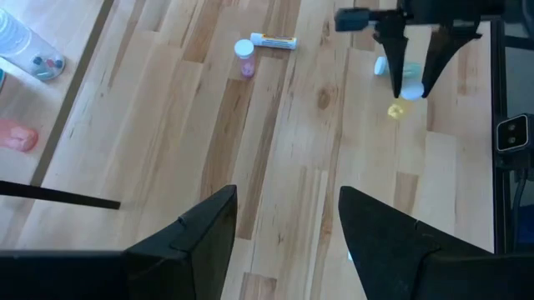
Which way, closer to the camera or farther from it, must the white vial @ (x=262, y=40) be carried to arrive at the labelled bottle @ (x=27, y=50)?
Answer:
Closer.
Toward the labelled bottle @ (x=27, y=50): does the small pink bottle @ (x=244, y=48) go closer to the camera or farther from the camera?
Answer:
Closer.
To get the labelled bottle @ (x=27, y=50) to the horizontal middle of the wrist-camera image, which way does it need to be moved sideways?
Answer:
Right.
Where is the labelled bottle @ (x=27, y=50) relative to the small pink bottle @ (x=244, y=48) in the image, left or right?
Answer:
Left.
